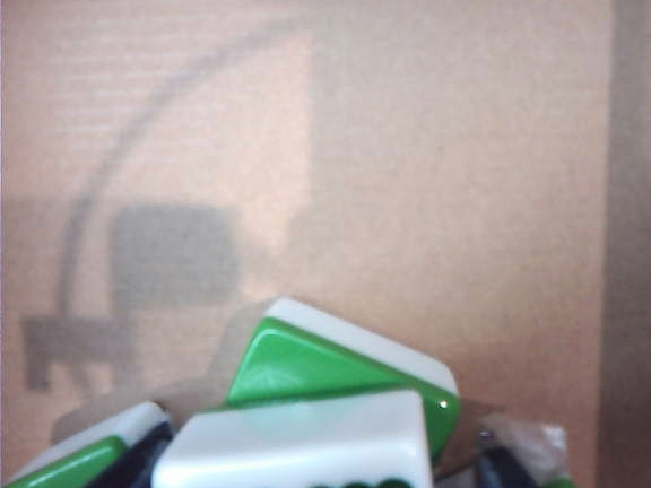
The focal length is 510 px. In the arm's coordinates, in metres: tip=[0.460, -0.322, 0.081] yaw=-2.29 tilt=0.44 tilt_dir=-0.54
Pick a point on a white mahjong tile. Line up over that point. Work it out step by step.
White mahjong tile: at (296, 453)
Spot straight below the gripper: (321, 443)
Offset right in the picture ≈ -0.001 m
Offset up in the picture ≈ 0.007 m
Picture right, in the arm's axes = (cos(yaw), sin(yaw)) = (cos(-2.29), sin(-2.29)) = (-0.659, -0.752)
Picture up, in the arm's axes = (-sin(yaw), cos(yaw)) = (0.752, -0.659)
Move = offset right * picture right + offset up * picture up = -0.001 * (-0.659, -0.752) + 0.007 * (0.752, -0.659) = (0.006, -0.004) m
New position = tip + move = (0.460, -0.322) + (0.006, -0.004) = (0.466, -0.326) m
Length of the move = sqrt(0.006^2 + (-0.004)^2) = 0.007 m
Lined up to begin with (within 0.02 m)? 0.007 < 0.02, so yes
